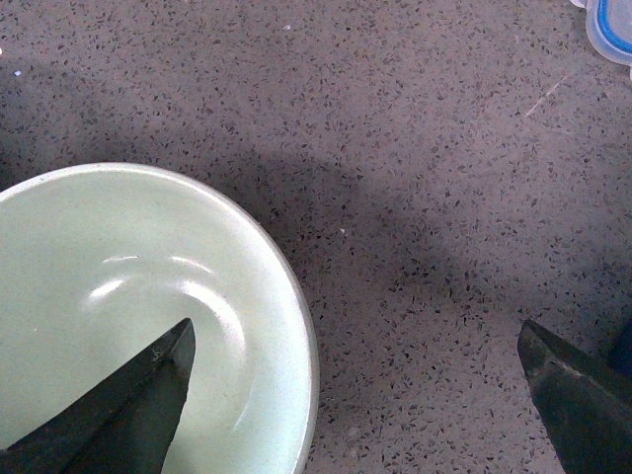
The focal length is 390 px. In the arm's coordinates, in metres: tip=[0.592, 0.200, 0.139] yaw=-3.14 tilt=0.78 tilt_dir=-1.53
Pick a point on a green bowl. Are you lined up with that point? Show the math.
Green bowl: pixel (117, 251)
Where the gripper would land if lowered straight down: (339, 336)
Error right in the image ≈ -0.093 m
Error up in the image ≈ 0.032 m
Image right, in the arm's axes = (cos(yaw), sin(yaw)) = (cos(-3.14), sin(-3.14)) = (-1.000, -0.002)
Image up, in the arm's axes = (-sin(yaw), cos(yaw)) = (0.002, -1.000)
Move = error right · image right + error up · image up = -0.093 · (-1.000, -0.002) + 0.032 · (0.002, -1.000) = (0.093, -0.032) m
Target = tip + move = (0.592, 0.200) + (0.093, -0.032) = (0.685, 0.168) m
Length of the move = √(0.093² + (-0.032)²) = 0.098 m
Lined up (within 0.02 m)? 0.098 ≥ 0.02, so no
